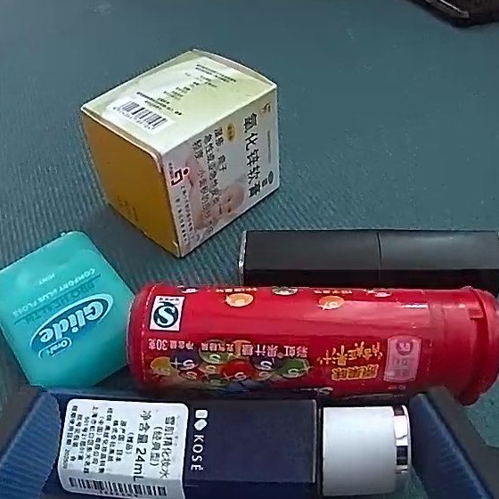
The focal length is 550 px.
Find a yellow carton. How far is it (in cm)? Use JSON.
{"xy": [185, 138], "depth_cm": 15.6}
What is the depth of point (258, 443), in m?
0.11
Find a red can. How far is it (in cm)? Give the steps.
Position in the image: (339, 344)
Edges: (313, 391), (318, 288)
Apparent size = √((318 − 313)² + (391 − 288)²) = 103 px
Physical size ≈ 2.4 cm
Depth = focal length × physical size / apparent size = 550 × 2.4 / 103 = 12.8 cm
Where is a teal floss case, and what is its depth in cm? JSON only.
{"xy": [57, 303], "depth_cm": 15.2}
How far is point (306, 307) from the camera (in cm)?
12.6
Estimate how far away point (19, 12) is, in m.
0.36
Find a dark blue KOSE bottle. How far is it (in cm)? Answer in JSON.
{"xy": [216, 456], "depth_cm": 11.3}
